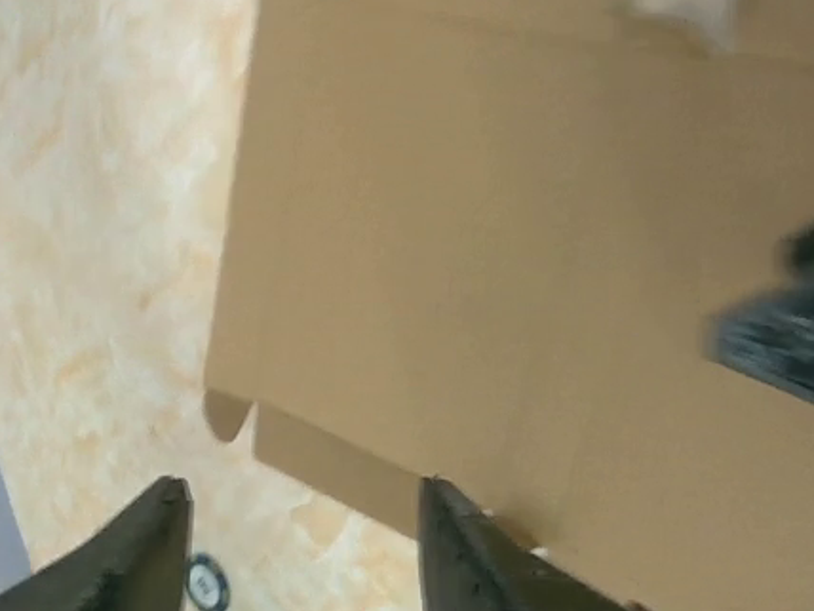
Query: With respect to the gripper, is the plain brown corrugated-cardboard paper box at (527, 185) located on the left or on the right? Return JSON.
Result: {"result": "right"}
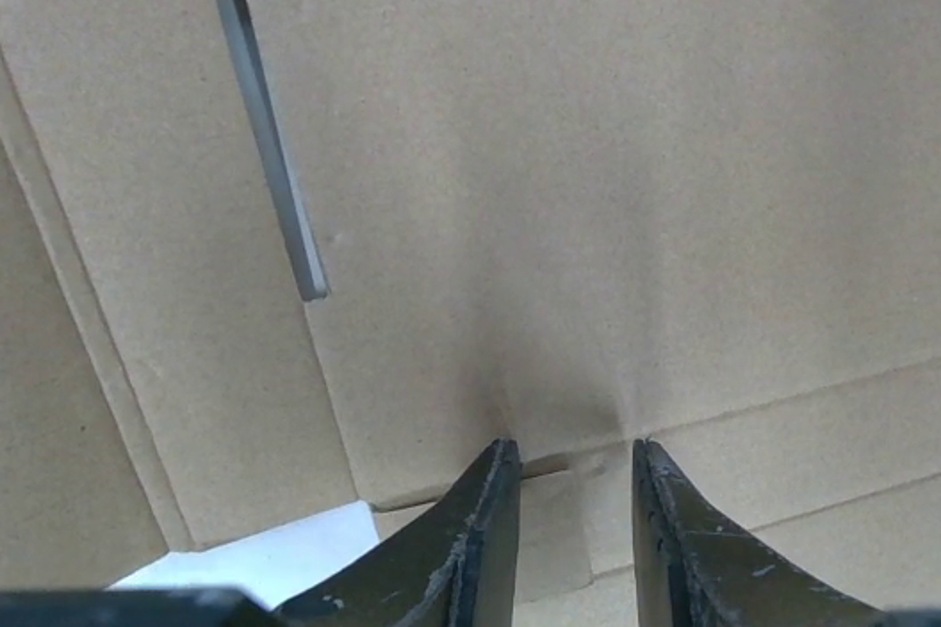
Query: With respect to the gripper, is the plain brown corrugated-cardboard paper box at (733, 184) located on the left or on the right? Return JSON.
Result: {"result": "right"}
